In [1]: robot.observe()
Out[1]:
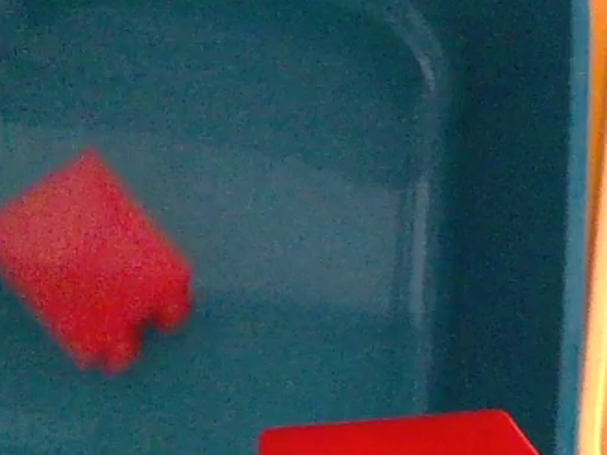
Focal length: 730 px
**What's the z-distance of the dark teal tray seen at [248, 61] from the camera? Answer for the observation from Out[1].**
That's 22.5 centimeters.

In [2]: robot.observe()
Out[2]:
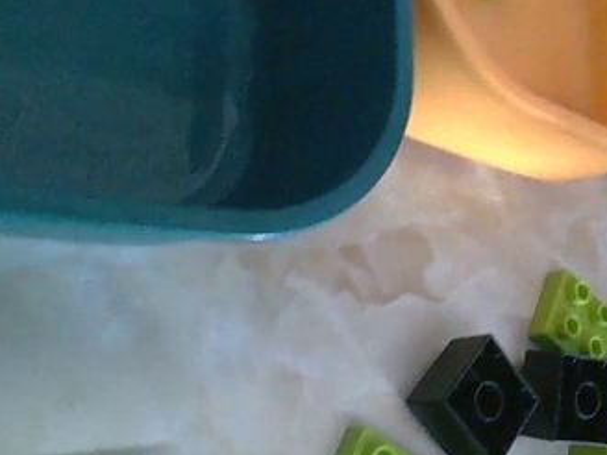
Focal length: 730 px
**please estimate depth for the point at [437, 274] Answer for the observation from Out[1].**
About 21.9 centimeters.

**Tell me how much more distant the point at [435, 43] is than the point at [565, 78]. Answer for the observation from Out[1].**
Looks like 5.6 centimeters.

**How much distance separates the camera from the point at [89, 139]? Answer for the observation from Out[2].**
Somewhere near 20.2 centimeters.

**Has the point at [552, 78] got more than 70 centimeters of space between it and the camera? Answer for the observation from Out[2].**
No

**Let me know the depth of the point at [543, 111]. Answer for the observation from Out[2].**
Somewhere near 20.5 centimeters.

